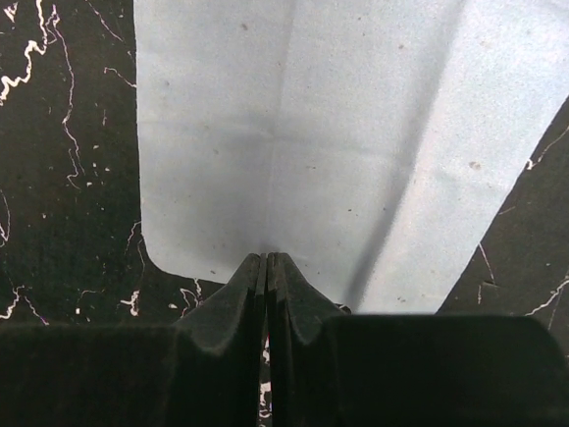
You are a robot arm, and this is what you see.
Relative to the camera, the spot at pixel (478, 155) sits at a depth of 0.131 metres.
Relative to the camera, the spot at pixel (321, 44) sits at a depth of 0.120 metres.
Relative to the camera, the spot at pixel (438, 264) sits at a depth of 0.153 metres.
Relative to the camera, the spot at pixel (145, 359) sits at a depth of 0.033 metres.
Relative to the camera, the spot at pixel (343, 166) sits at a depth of 0.138 metres.
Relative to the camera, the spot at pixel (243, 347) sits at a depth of 0.079 metres.
